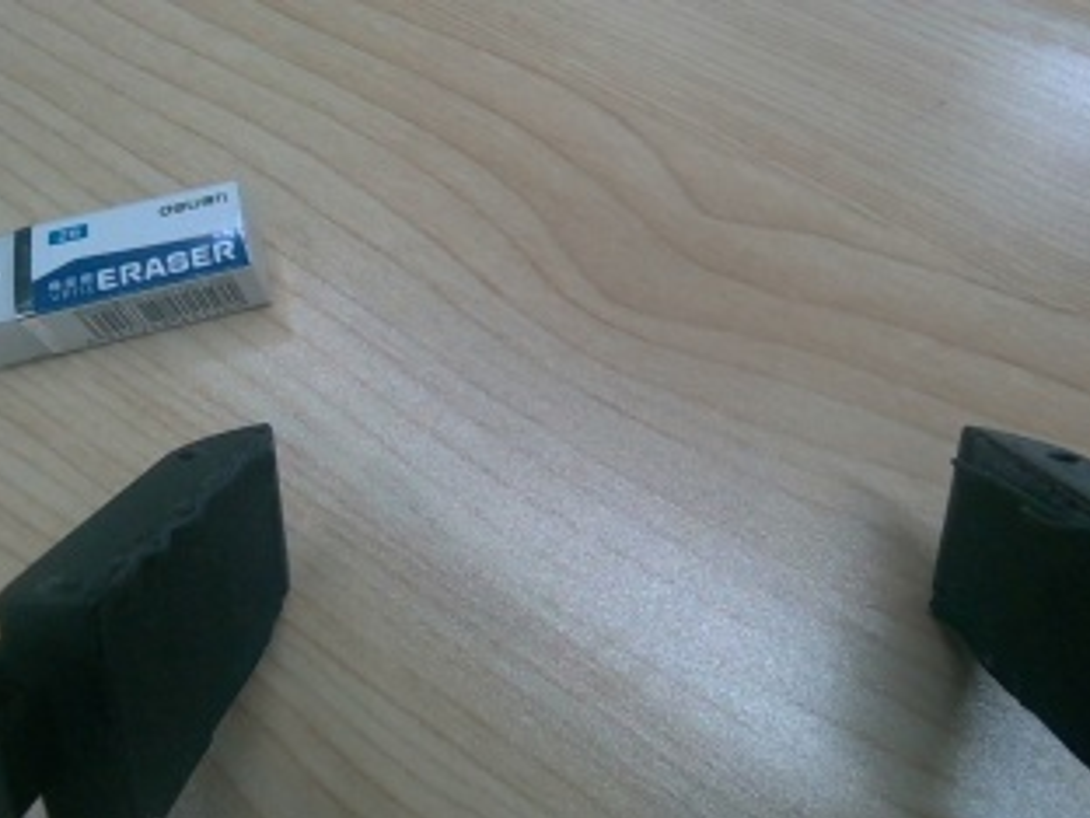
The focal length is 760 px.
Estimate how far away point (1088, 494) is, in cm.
6.9
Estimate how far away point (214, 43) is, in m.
0.152
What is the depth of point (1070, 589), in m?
0.069
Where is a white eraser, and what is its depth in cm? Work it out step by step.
Pixel: (110, 274)
Endpoints: (85, 216), (114, 338)
Apparent span = √((114 − 85)² + (338 − 216)²) = 125 px
Physical span ≈ 1.9 cm
Depth = focal length × physical span / apparent span = 760 × 1.9 / 125 = 11.6 cm
